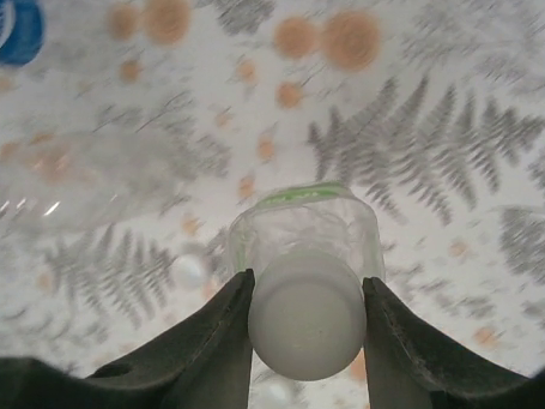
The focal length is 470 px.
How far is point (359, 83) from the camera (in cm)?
32.2
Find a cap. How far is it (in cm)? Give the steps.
Location: (308, 310)
Opposite edges: (307, 251), (307, 380)
Span in pixels = 380 − 251 = 129 px
Real span ≈ 3.5 cm
Depth = focal length × real span ÷ span in pixels = 470 × 3.5 ÷ 129 = 12.8 cm
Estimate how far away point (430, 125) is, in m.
0.313
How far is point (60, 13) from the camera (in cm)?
38.6
